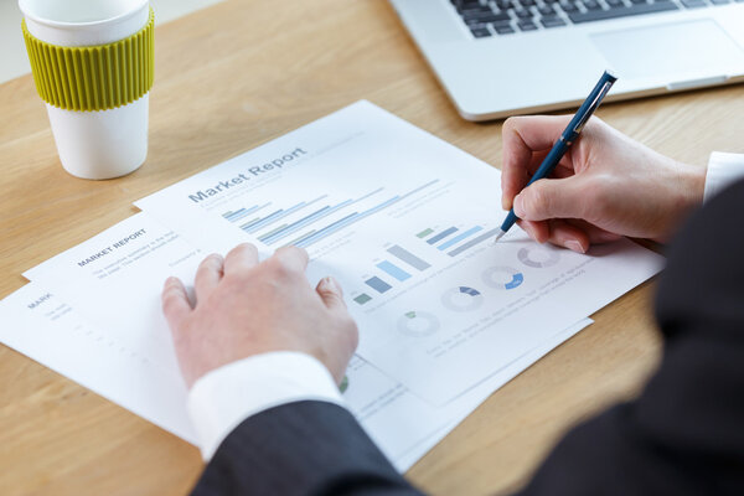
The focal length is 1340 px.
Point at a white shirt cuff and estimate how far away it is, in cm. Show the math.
Pixel: (254, 392)
Edges: (190, 416), (325, 367)
Size in the image = sqrt((325 - 190)**2 + (416 - 367)**2) = 144 px
True size ~ 7.5 cm
Depth = focal length * true size / size in the image = 1340 * 7.5 / 144 = 69.8 cm
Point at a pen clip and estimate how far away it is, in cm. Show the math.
Pixel: (593, 107)
Edges: (575, 133), (611, 81)
Size in the image = sqrt((611 - 575)**2 + (133 - 81)**2) = 63 px
True size ~ 3.9 cm
Depth = focal length * true size / size in the image = 1340 * 3.9 / 63 = 83.0 cm
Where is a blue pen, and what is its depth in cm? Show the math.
Pixel: (566, 139)
Edges: (494, 242), (611, 73)
Size in the image = sqrt((611 - 494)**2 + (242 - 73)**2) = 206 px
True size ~ 13.1 cm
Depth = focal length * true size / size in the image = 1340 * 13.1 / 206 = 85.2 cm
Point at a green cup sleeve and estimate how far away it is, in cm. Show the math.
Pixel: (93, 71)
Edges: (34, 76), (154, 65)
Size in the image = sqrt((154 - 34)**2 + (76 - 65)**2) = 121 px
True size ~ 7.6 cm
Depth = focal length * true size / size in the image = 1340 * 7.6 / 121 = 84.2 cm
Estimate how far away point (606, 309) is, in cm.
81.2
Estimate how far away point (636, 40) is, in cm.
104.3
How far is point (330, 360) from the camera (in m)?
0.74
